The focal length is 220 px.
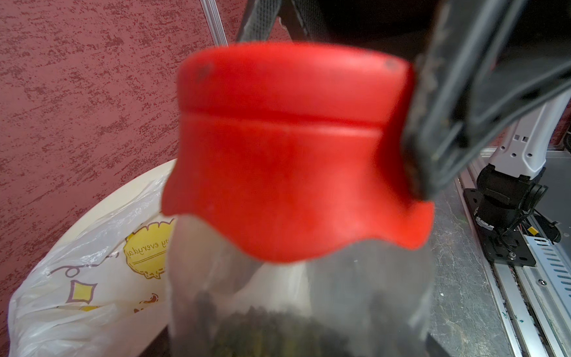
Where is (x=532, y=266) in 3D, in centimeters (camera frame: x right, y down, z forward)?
(45.7, 15.2, 39.8)

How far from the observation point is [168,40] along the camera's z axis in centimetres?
59.8

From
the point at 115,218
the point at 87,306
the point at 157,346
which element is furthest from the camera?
the point at 115,218

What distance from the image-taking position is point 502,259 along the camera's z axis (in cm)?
41.1

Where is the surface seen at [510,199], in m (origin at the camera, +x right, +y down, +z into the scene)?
(0.398, 0.034, 0.379)

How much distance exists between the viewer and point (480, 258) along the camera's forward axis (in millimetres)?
432

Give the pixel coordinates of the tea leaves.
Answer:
[271,339]

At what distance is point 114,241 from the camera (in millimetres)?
248

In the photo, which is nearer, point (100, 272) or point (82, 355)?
point (82, 355)

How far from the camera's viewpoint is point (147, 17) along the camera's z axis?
543mm

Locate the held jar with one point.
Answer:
(301, 312)

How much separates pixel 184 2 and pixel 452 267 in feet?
3.023

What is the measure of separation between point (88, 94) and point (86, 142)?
0.088 metres

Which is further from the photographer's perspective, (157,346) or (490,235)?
(490,235)

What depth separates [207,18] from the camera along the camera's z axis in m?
0.722

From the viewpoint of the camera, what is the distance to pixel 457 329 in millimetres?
354

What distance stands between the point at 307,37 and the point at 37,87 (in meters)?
0.515

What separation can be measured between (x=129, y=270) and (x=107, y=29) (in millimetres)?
488

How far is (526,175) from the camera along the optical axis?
0.351m
